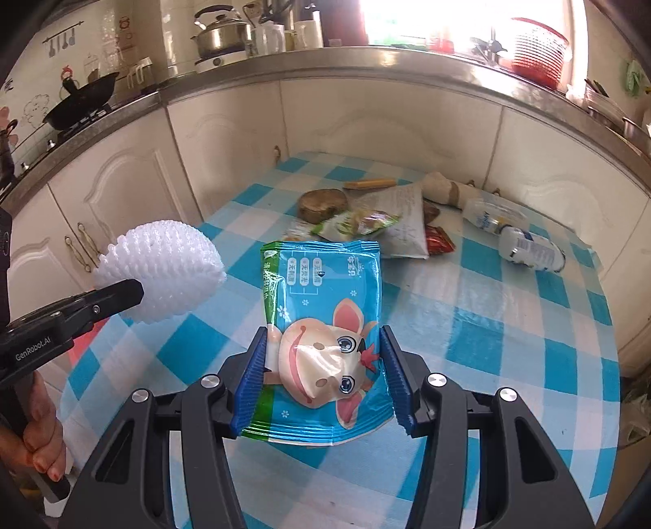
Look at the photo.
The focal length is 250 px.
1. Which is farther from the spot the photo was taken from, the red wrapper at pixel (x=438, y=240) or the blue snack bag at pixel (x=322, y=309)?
The red wrapper
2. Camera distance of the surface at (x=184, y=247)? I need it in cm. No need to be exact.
Approximately 14 cm
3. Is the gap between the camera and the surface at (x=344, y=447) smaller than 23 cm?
Yes
